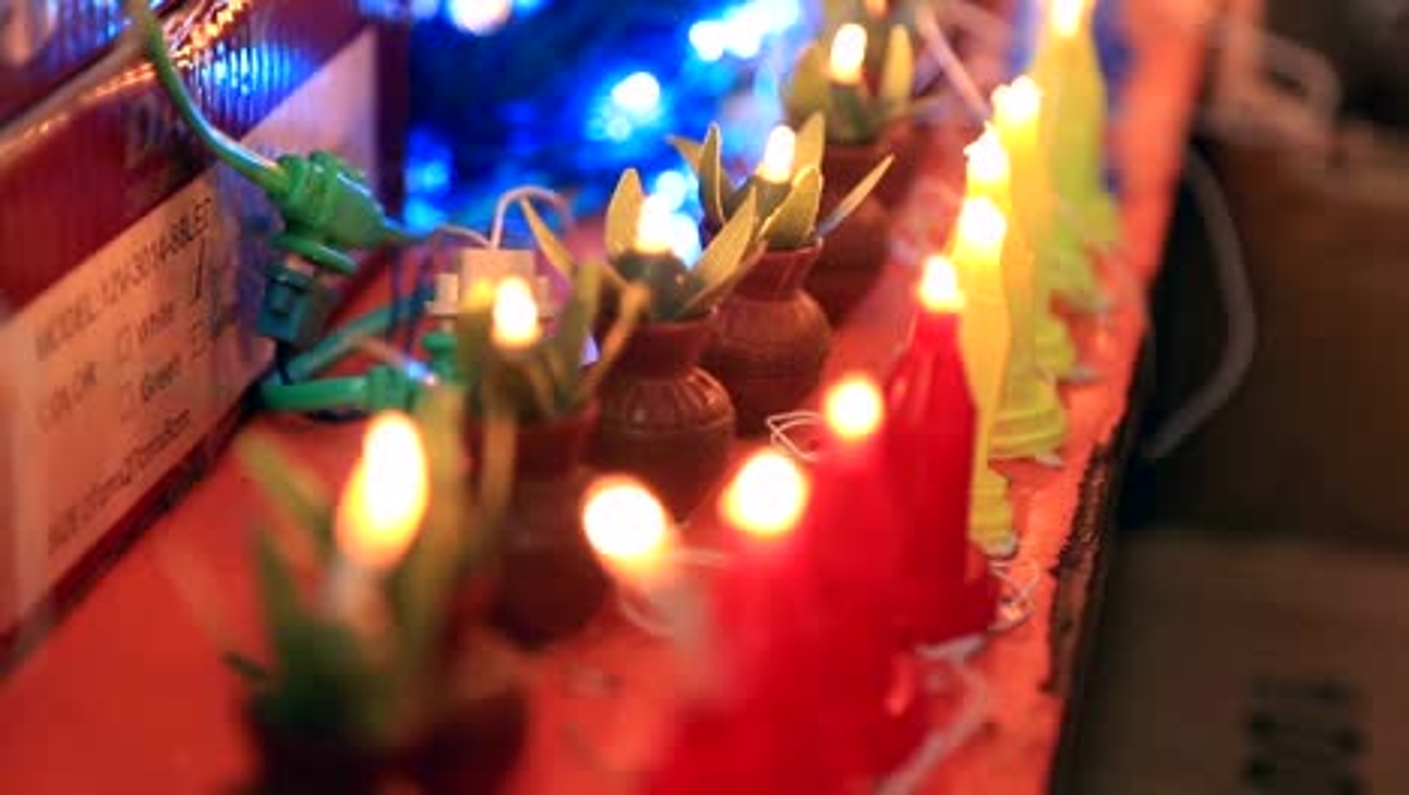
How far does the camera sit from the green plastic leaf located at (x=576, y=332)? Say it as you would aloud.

Sixty-eight centimetres

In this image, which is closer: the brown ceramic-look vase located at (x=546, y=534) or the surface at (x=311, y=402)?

The brown ceramic-look vase located at (x=546, y=534)

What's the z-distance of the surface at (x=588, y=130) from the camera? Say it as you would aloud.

Ninety-four centimetres

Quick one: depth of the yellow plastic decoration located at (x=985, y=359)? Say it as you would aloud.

Seventy-seven centimetres

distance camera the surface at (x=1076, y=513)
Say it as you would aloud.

Eighty centimetres

